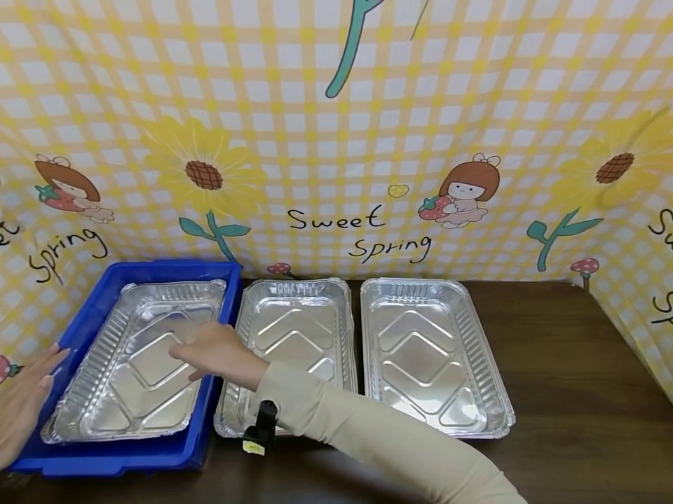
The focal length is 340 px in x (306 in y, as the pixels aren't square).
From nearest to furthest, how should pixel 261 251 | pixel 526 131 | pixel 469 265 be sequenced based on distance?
pixel 526 131 → pixel 261 251 → pixel 469 265

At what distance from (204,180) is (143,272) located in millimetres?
295

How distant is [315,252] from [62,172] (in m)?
0.415

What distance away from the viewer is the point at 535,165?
513mm

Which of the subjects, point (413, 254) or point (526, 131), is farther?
point (413, 254)

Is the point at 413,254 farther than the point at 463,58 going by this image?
Yes

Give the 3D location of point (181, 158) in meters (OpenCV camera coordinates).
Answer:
(-0.222, -0.149, 0.487)

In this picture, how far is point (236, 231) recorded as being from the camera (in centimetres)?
60.5

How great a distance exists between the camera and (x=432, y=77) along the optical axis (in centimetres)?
40.3

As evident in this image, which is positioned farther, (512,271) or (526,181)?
(512,271)

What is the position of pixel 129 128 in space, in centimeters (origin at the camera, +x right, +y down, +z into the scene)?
(-28.7, -19.0, 46.8)

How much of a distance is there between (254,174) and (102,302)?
0.389 m

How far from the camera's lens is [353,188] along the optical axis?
0.517 m

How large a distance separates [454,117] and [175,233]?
49.6 cm

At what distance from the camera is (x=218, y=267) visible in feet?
2.127

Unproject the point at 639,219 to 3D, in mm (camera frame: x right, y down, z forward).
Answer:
(521, -63, 600)

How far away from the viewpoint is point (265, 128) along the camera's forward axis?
42.7cm

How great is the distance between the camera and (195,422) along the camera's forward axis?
0.427m

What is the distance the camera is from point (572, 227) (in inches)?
24.97

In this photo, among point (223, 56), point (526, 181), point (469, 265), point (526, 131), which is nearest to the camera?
point (223, 56)

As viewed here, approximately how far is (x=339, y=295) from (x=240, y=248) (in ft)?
0.714

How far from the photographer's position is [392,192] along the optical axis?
0.527 metres

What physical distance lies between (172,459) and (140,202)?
412mm
